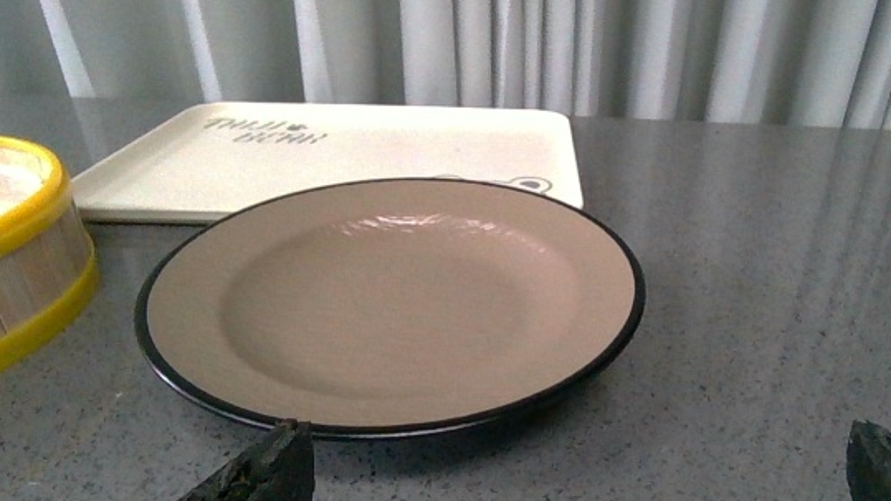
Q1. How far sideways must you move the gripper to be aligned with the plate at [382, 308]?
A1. 7.6 cm to the left

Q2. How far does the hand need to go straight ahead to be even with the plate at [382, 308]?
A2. roughly 21.3 cm

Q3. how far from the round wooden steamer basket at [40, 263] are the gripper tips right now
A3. roughly 34.0 cm

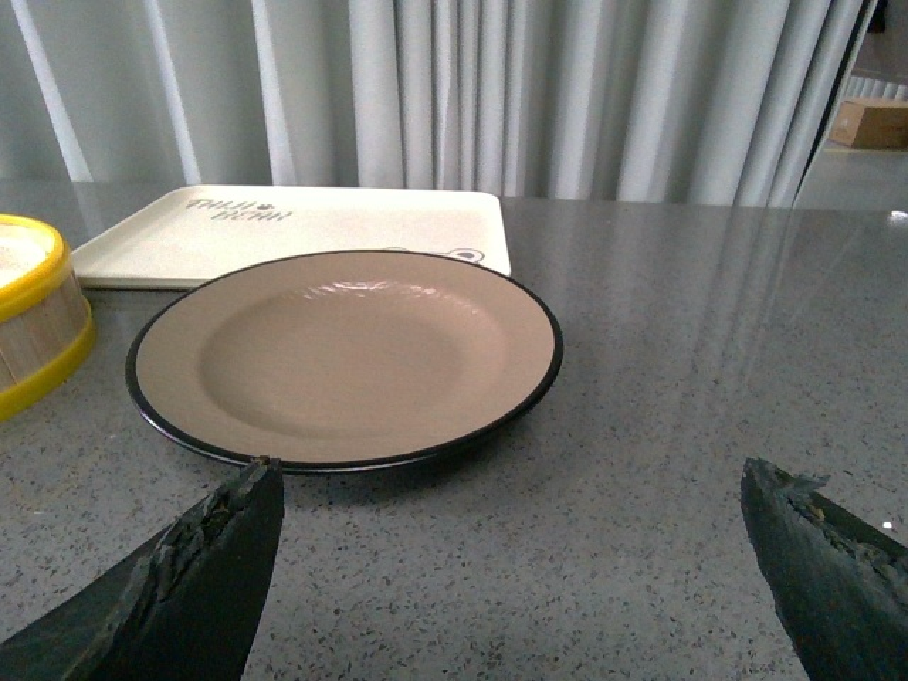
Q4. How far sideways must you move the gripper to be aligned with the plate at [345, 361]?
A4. 7.4 cm to the left

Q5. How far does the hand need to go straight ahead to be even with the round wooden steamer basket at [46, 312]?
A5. roughly 22.1 cm

